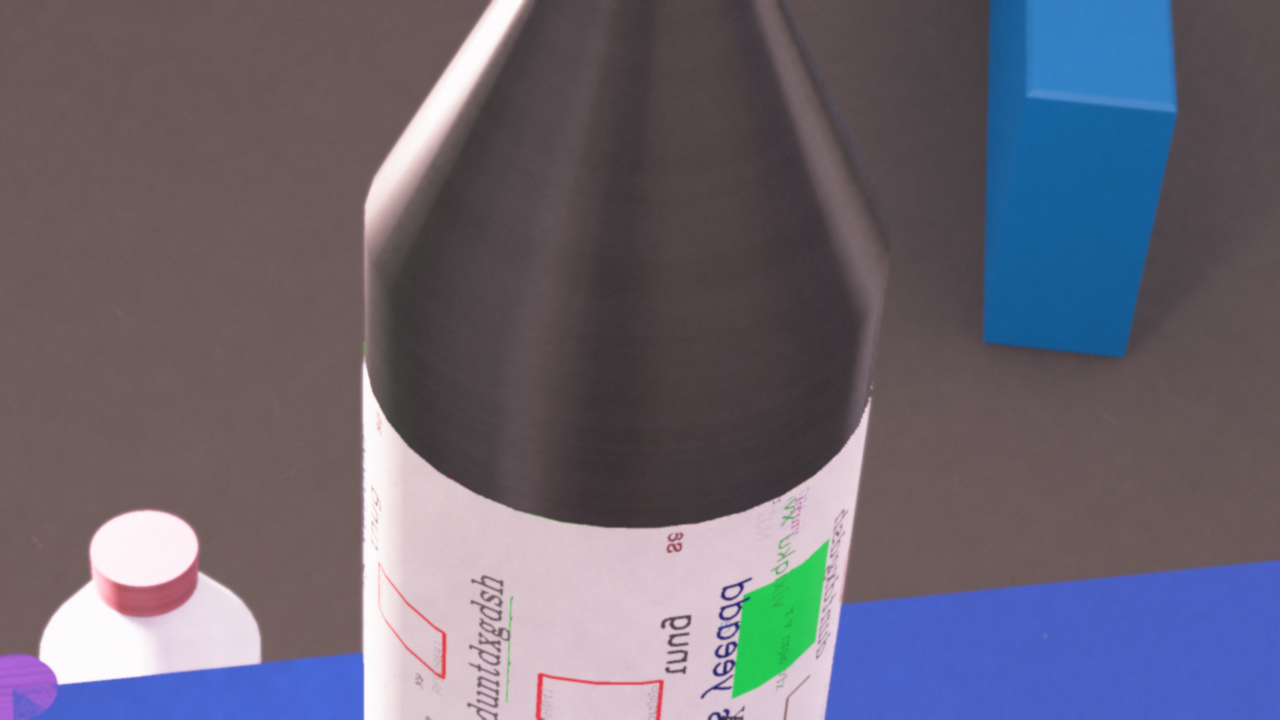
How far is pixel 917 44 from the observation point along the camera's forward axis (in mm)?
2437

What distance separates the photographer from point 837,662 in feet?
1.812

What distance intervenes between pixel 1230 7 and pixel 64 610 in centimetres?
177.0

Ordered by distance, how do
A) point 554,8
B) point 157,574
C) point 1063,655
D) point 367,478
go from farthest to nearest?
point 157,574
point 1063,655
point 367,478
point 554,8

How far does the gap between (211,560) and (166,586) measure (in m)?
1.105

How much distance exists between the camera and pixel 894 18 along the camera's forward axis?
2463mm

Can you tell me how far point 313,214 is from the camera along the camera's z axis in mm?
2231

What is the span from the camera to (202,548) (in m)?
1.967

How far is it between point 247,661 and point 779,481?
1.725 ft

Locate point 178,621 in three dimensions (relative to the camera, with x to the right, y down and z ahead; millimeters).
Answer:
(-133, 75, 876)

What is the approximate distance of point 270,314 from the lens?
2.144 metres

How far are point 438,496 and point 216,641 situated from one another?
50.4 centimetres

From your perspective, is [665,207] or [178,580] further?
[178,580]

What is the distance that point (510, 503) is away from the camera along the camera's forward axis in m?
0.388

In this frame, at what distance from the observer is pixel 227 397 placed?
6.812 ft

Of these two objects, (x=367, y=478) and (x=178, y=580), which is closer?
(x=367, y=478)

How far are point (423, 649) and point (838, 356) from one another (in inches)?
2.95

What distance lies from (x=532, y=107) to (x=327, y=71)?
6.625 ft

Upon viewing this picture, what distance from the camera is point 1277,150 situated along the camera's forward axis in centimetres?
235.9

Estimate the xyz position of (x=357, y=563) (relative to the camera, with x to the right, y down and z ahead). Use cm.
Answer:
(-18.2, 13.1, 196.5)

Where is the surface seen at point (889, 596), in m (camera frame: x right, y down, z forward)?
(0.161, 0.153, 1.970)

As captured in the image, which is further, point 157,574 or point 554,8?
point 157,574

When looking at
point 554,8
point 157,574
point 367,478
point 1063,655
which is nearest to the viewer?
point 554,8
